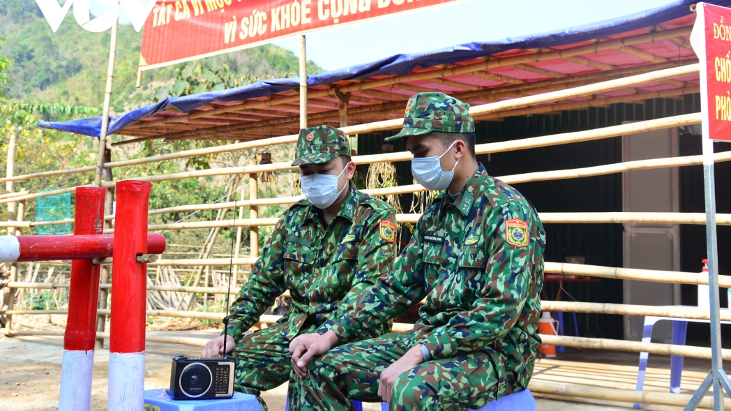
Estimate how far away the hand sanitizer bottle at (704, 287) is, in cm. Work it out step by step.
Edge pixels: (703, 259), (703, 308)
True span ≈ 30.2 cm
Span in pixels = 308 - 259 = 49 px
Focal length ≈ 700 px
Depth = focal length * true span / span in pixels = 700 * 30.2 / 49 = 431.4 cm
